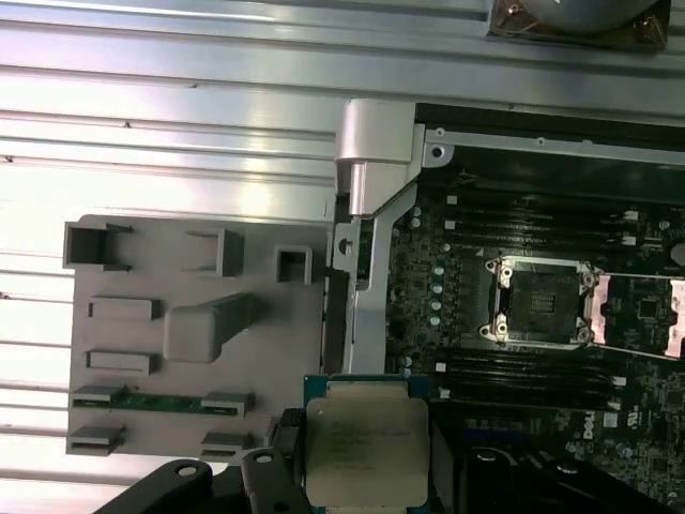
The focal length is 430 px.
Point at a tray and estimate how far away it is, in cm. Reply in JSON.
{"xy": [161, 269], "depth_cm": 36.7}
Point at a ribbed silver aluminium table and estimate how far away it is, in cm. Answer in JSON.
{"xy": [161, 161], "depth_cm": 37.5}
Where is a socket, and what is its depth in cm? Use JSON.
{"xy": [534, 303], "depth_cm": 35.5}
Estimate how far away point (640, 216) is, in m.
0.358
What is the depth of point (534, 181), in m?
0.319
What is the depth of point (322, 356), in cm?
36.9
